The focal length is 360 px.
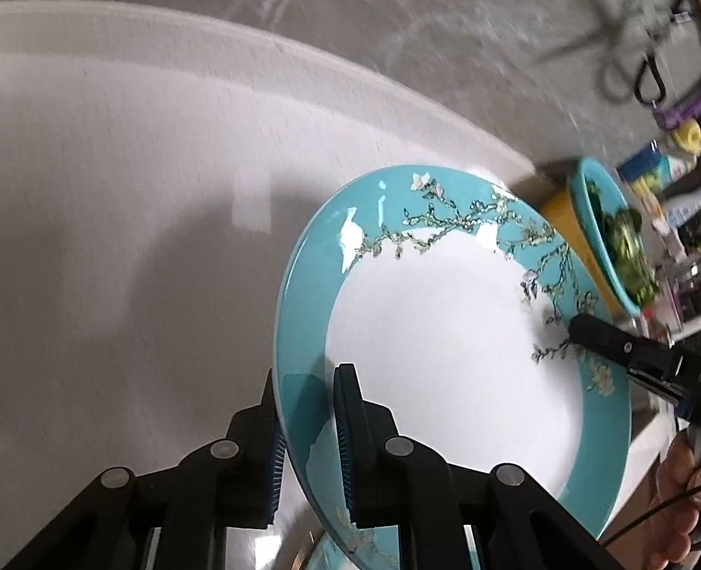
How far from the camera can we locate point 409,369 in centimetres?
17.5

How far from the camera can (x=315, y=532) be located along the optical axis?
0.219 meters

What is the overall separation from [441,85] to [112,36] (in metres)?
0.411

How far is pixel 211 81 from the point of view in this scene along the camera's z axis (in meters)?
0.356

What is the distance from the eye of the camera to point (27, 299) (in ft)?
0.583

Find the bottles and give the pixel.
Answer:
[690,203]

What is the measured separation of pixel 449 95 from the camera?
438 millimetres

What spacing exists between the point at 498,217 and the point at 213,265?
0.208m

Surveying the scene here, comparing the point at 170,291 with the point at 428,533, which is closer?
the point at 428,533

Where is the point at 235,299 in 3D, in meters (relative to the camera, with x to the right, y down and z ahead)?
(-0.085, 0.010, 0.259)

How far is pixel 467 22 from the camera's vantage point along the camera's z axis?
0.306 meters

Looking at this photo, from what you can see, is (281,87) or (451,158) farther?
(451,158)

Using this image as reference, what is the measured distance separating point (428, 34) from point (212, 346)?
0.390 meters

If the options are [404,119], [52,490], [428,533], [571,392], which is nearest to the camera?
[428,533]

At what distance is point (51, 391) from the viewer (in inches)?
6.53

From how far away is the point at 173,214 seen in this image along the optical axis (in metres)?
0.263

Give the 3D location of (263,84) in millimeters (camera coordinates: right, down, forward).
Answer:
(-100, -243, 384)

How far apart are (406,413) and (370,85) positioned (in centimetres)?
39.4
